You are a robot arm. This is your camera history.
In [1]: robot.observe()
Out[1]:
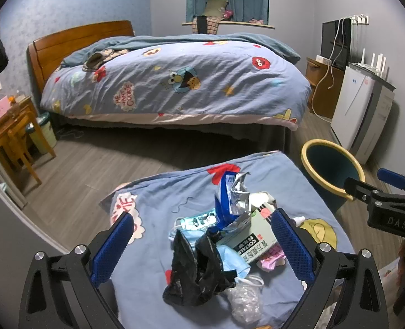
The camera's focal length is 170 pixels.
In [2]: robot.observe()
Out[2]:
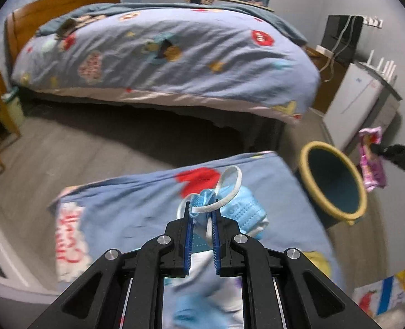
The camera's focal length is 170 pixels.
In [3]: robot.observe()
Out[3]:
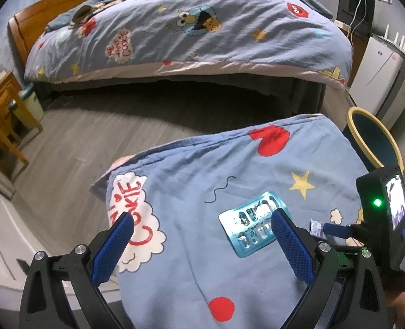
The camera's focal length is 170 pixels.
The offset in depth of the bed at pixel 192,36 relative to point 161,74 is -110 millimetres.
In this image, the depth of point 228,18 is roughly 379 millimetres.
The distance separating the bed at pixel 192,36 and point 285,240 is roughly 585 millimetres.
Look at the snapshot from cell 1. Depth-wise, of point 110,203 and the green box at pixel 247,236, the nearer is the green box at pixel 247,236.
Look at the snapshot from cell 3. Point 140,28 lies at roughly 454 millimetres from the camera.
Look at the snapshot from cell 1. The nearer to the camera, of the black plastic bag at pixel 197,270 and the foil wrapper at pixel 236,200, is the black plastic bag.
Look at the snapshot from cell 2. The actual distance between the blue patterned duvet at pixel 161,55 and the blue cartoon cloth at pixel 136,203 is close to 459 millimetres.
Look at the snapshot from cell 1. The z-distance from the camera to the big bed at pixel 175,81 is 667 millimetres.
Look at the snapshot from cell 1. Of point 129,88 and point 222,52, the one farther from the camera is point 129,88.
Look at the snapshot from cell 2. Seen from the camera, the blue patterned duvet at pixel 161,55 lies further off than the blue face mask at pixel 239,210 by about 318 millimetres.
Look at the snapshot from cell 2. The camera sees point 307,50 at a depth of 1129 millimetres.
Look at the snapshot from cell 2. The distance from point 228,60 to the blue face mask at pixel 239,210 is 431 millimetres.
